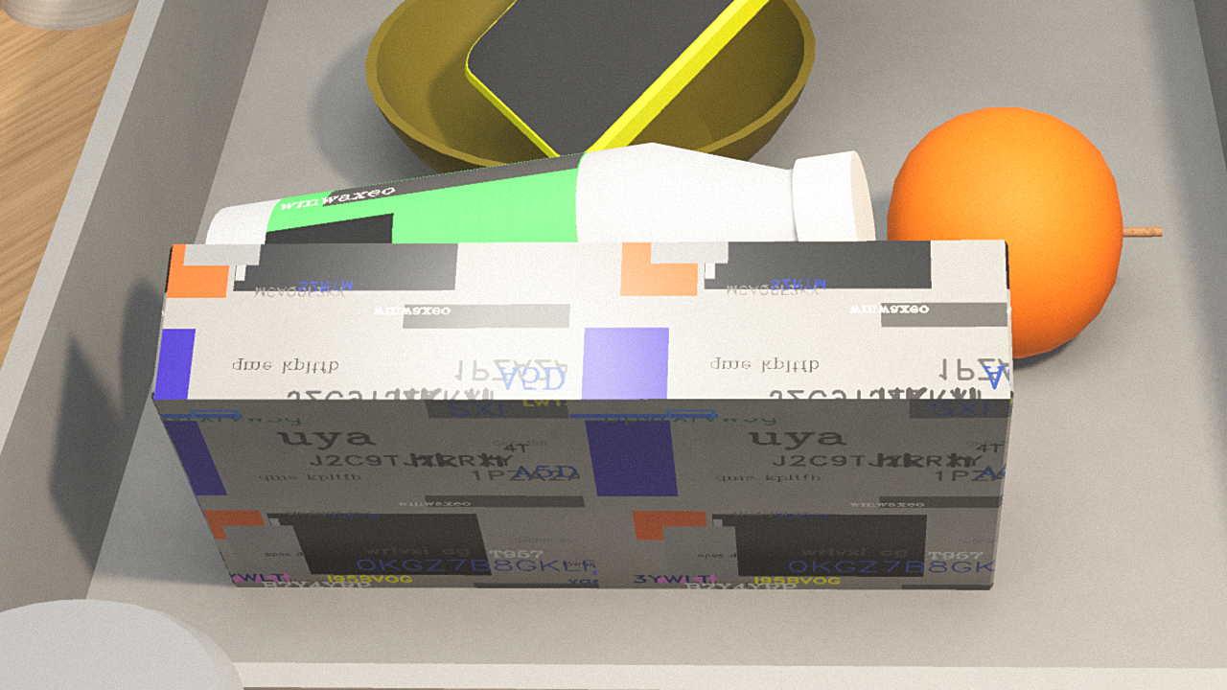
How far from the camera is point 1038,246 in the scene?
711 millimetres

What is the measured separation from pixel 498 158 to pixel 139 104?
122 millimetres

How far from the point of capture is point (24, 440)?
642mm

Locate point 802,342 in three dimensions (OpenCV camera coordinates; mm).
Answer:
(39, -1, 608)

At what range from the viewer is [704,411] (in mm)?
608

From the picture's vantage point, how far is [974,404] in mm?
601

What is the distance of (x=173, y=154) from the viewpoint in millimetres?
786

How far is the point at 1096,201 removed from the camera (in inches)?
28.27

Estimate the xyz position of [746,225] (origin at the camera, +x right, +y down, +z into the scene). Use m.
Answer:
(0.030, -0.027, 0.655)

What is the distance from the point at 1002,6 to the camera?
894 mm

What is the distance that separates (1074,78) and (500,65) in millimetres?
179

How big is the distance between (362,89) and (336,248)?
253mm

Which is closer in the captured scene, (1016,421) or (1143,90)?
(1016,421)

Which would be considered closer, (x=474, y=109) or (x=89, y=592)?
(x=89, y=592)

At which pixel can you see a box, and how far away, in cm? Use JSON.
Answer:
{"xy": [593, 412], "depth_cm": 61.0}

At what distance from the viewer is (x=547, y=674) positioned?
56.1cm

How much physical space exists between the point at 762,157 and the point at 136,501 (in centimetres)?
21.5

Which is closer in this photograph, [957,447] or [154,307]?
[957,447]
